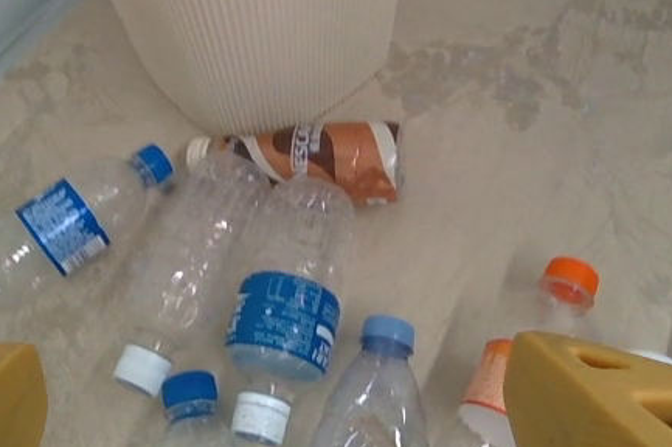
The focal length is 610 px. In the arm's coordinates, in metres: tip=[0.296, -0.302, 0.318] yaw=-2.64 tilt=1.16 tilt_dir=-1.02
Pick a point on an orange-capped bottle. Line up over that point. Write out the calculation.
Orange-capped bottle: at (564, 292)
Where the gripper would land: below the picture
Error right in the picture ~ 0.150 m
Error up in the picture ~ 0.131 m
Picture right, in the arm's axes = (cos(yaw), sin(yaw)) = (cos(-2.64), sin(-2.64)) = (-0.877, -0.481)
Picture up, in the arm's axes = (-sin(yaw), cos(yaw)) = (0.481, -0.877)
Move = error right * picture right + error up * picture up = 0.150 * (-0.877, -0.481) + 0.131 * (0.481, -0.877) = (-0.069, -0.187) m
Target = tip + move = (0.296, -0.302) + (-0.069, -0.187) = (0.227, -0.489) m
Length of the move = sqrt((-0.069)**2 + (-0.187)**2) = 0.199 m
Already lined up (within 0.02 m)? 0.199 >= 0.02, so no
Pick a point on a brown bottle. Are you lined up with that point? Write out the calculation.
Brown bottle: at (331, 160)
Where the gripper would land: below the picture
Error right in the picture ~ 0.016 m
Error up in the picture ~ 0.227 m
Picture right, in the arm's axes = (cos(yaw), sin(yaw)) = (cos(-2.64), sin(-2.64)) = (-0.877, -0.481)
Picture up, in the arm's axes = (-sin(yaw), cos(yaw)) = (0.481, -0.877)
Move = error right * picture right + error up * picture up = 0.016 * (-0.877, -0.481) + 0.227 * (0.481, -0.877) = (0.095, -0.207) m
Target = tip + move = (0.296, -0.302) + (0.095, -0.207) = (0.391, -0.509) m
Length of the move = sqrt(0.095**2 + (-0.207)**2) = 0.228 m
Lined up (within 0.02 m)? 0.228 >= 0.02, so no
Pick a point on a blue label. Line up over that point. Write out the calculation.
Blue label: at (69, 225)
Where the gripper would land: below the picture
Error right in the picture ~ -0.168 m
Error up in the picture ~ 0.193 m
Picture right, in the arm's axes = (cos(yaw), sin(yaw)) = (cos(-2.64), sin(-2.64)) = (-0.877, -0.481)
Picture up, in the arm's axes = (-sin(yaw), cos(yaw)) = (0.481, -0.877)
Move = error right * picture right + error up * picture up = -0.168 * (-0.877, -0.481) + 0.193 * (0.481, -0.877) = (0.240, -0.088) m
Target = tip + move = (0.296, -0.302) + (0.240, -0.088) = (0.536, -0.390) m
Length of the move = sqrt(0.240**2 + (-0.088)**2) = 0.256 m
Already lined up (within 0.02 m)? 0.256 >= 0.02, so no
